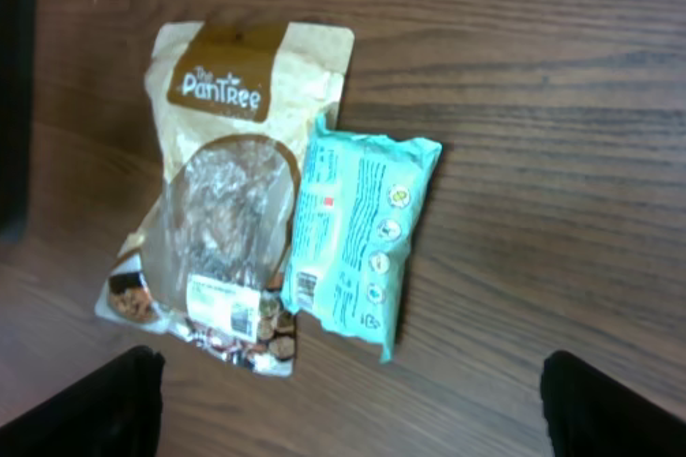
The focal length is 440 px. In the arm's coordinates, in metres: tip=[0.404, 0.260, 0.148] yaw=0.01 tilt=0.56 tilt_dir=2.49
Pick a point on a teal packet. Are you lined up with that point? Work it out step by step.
Teal packet: pixel (368, 171)
Going straight down, the gripper lands at: (495, 251)
Offset right in the picture: about -0.063 m
Offset up in the picture: about 0.043 m
Picture right, in the arm's axes = (cos(yaw), sin(yaw)) = (cos(0.01), sin(0.01)) = (1.000, 0.010)
Picture up, in the arm's axes = (-sin(yaw), cos(yaw)) = (-0.010, 1.000)
Move = offset right * picture right + offset up * picture up = -0.063 * (1.000, 0.010) + 0.043 * (-0.010, 1.000) = (-0.063, 0.042) m
Target = tip + move = (0.404, 0.260) + (-0.063, 0.042) = (0.341, 0.302) m
Length of the move = sqrt((-0.063)^2 + 0.042^2) = 0.076 m
Lined up (within 0.02 m)? 0.076 >= 0.02, so no
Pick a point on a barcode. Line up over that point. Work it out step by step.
Barcode: pixel (307, 280)
Going straight down, the gripper lands at: (495, 251)
Offset right in the picture: about -0.107 m
Offset up in the picture: about -0.024 m
Picture right, in the arm's axes = (cos(yaw), sin(yaw)) = (cos(0.01), sin(0.01)) = (1.000, 0.010)
Picture up, in the arm's axes = (-sin(yaw), cos(yaw)) = (-0.010, 1.000)
Move = offset right * picture right + offset up * picture up = -0.107 * (1.000, 0.010) + (-0.024) * (-0.010, 1.000) = (-0.107, -0.025) m
Target = tip + move = (0.404, 0.260) + (-0.107, -0.025) = (0.297, 0.235) m
Length of the move = sqrt((-0.107)^2 + (-0.025)^2) = 0.110 m
Lined up already (within 0.02 m)? 0.110 >= 0.02, so no
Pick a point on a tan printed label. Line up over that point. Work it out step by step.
Tan printed label: pixel (222, 74)
Going straight down, the gripper lands at: (495, 251)
Offset right in the picture: about -0.165 m
Offset up in the picture: about 0.102 m
Picture right, in the arm's axes = (cos(yaw), sin(yaw)) = (cos(0.01), sin(0.01)) = (1.000, 0.010)
Picture up, in the arm's axes = (-sin(yaw), cos(yaw)) = (-0.010, 1.000)
Move = offset right * picture right + offset up * picture up = -0.165 * (1.000, 0.010) + 0.102 * (-0.010, 1.000) = (-0.166, 0.100) m
Target = tip + move = (0.404, 0.260) + (-0.166, 0.100) = (0.238, 0.360) m
Length of the move = sqrt((-0.166)^2 + 0.100^2) = 0.194 m
Lined up already (within 0.02 m)? 0.194 >= 0.02, so no
